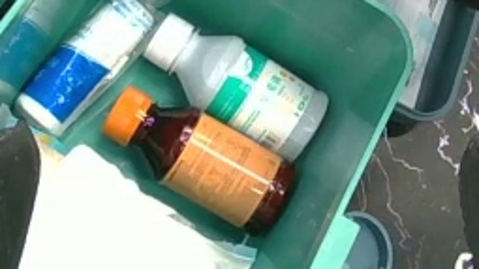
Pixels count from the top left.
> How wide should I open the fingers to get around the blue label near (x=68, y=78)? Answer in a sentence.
The span of the blue label near (x=68, y=78) from edge to edge is 3.3 centimeters.
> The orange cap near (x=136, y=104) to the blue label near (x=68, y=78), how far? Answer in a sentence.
The orange cap near (x=136, y=104) and the blue label near (x=68, y=78) sit about 3.6 centimeters from each other.
